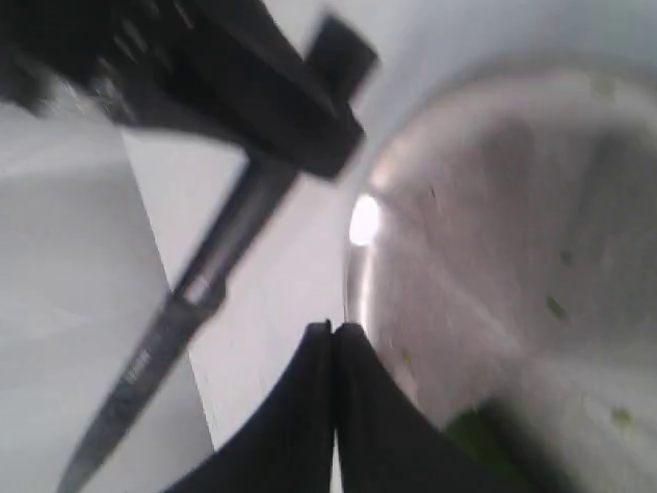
The photo places the point at (x=553, y=109) at a depth of 218 mm.
Depth-wise, of the knife at (x=173, y=320) and the plate at (x=495, y=226), the nearer is the knife.
The vegetable at (x=475, y=435) appears at a camera distance of 277 mm.
A string stretched from the point at (x=553, y=109) to the vegetable at (x=475, y=435) would measure 169 mm.
From the lens, the point at (x=305, y=338) is about 105 mm away.
The estimated depth of the point at (x=40, y=254) from the camera is 632 mm.
Along the camera's viewing axis, the point at (x=21, y=248) is 623 mm out.
The estimated distance from the knife at (x=173, y=320) to the point at (x=577, y=319) is 171 mm.
